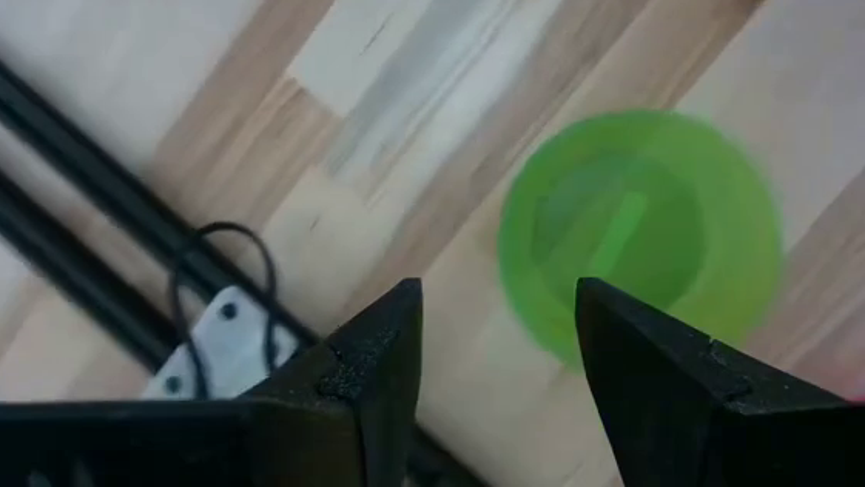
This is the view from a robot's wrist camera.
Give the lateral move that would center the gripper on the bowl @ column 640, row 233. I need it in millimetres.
89 right

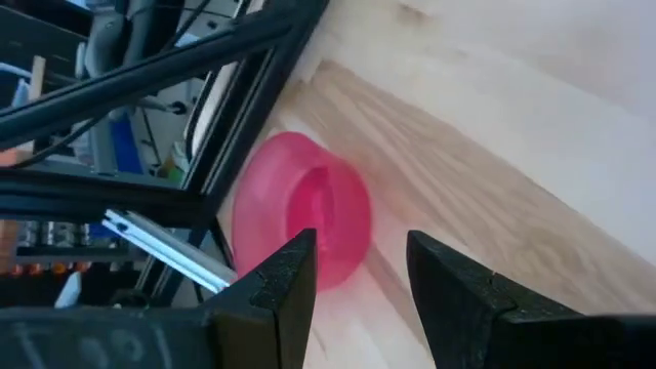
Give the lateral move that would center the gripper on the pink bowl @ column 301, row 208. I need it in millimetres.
35 left

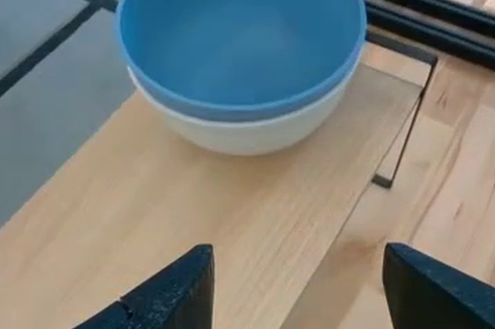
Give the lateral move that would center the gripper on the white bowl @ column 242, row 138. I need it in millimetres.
20 left

